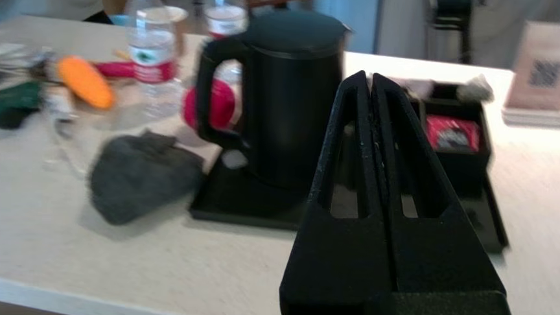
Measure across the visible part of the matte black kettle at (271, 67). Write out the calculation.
Physical span ≈ 18.2 cm
Edges: (245, 156), (288, 11)
Span in the image = √((288 − 245)² + (156 − 11)²) = 151 px
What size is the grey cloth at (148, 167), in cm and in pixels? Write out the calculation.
Physical span ≈ 11.6 cm
Edges: (91, 194), (186, 150)
Span in the image = √((186 − 91)² + (194 − 150)²) = 105 px
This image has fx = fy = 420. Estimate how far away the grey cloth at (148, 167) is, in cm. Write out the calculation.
Distance = focal length × physical span ÷ span in the image = 420 × 11.6 ÷ 105 = 46.4 cm
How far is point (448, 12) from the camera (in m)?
1.614
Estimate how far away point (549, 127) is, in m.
0.646
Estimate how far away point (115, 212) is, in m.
0.443
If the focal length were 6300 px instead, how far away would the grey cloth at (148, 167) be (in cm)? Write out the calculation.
Distance = focal length × physical span ÷ span in the image = 6300 × 11.6 ÷ 105 = 696.0 cm
